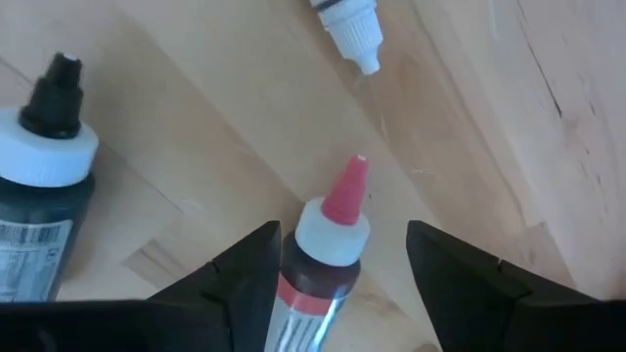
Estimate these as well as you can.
The range from the camera to the surface at x=372, y=283 is 16.6 cm.
Taking depth into account, the pink-tipped bottle seen at x=323, y=256 and the surface at x=407, y=58 are 8.0 cm apart.
The z-distance from the camera to the pink-tipped bottle seen at x=323, y=256 is 11.9 cm.
Seen from the camera, the surface at x=41, y=55 lies at a depth of 10.9 cm.
Seen from the camera, the surface at x=141, y=221 lies at a depth of 14.1 cm.
